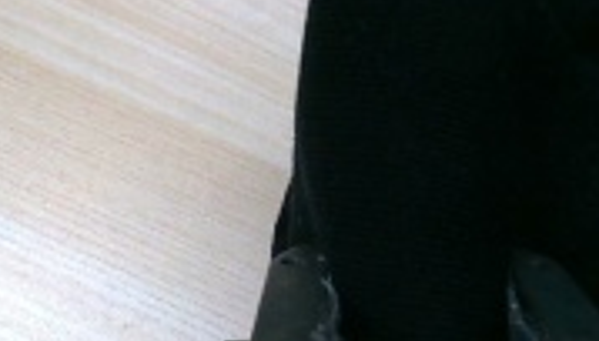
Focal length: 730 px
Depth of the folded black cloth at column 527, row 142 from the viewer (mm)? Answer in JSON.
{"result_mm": 96}
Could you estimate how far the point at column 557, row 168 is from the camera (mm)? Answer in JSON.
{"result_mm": 104}
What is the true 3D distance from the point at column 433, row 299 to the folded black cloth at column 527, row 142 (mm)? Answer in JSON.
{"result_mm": 26}
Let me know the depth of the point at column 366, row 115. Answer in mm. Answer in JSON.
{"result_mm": 90}
